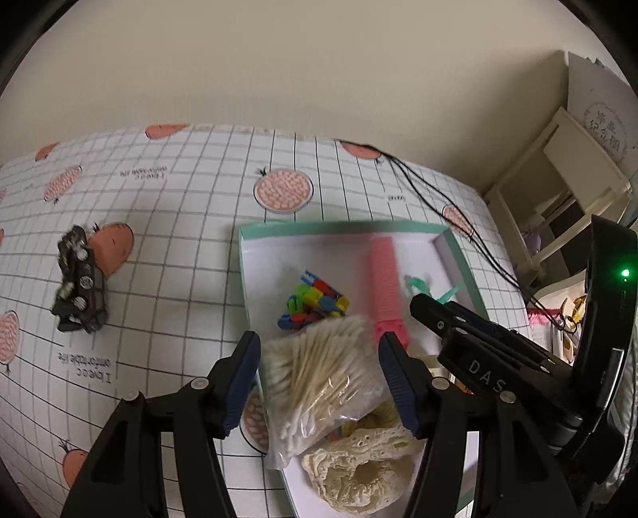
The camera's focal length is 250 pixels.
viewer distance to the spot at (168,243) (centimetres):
18.9
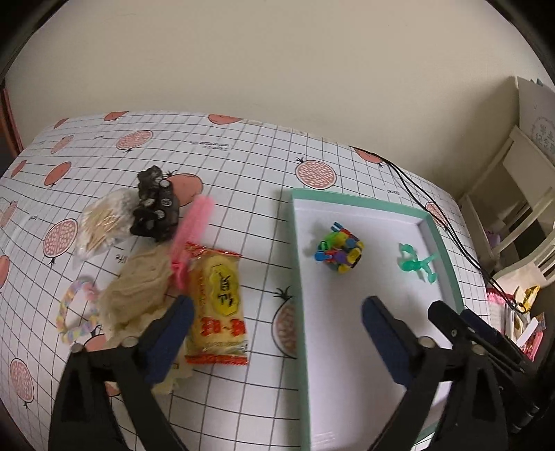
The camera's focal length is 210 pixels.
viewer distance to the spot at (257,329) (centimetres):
17.5
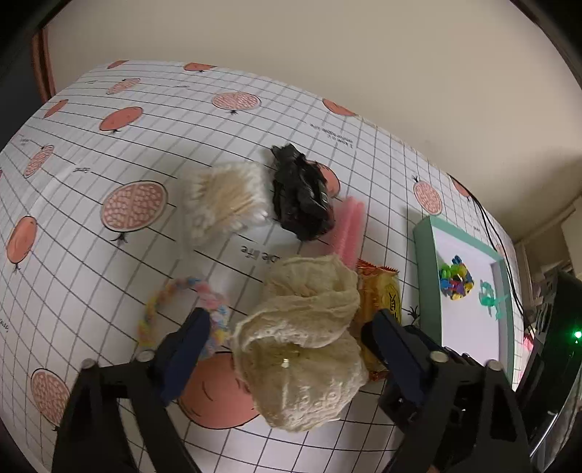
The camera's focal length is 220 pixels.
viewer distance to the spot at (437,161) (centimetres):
38.3
